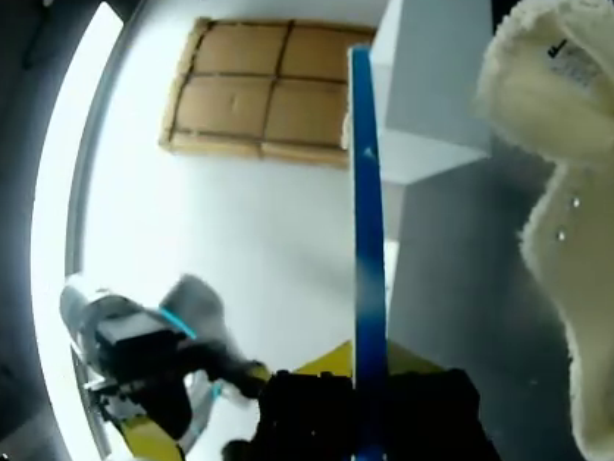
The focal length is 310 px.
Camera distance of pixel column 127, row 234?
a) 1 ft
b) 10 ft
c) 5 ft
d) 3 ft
c)

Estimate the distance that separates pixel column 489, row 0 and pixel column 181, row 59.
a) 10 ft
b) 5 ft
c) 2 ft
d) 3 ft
b)

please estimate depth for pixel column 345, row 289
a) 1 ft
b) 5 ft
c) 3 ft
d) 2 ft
b)

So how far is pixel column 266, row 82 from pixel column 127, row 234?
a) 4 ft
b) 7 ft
a)

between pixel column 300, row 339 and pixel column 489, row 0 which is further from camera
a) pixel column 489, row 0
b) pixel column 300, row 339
b)

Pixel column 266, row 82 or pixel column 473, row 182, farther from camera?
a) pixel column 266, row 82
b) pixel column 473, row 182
a)

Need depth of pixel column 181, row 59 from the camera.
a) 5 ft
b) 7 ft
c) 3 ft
a)

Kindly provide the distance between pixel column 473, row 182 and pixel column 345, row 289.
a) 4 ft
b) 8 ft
a)

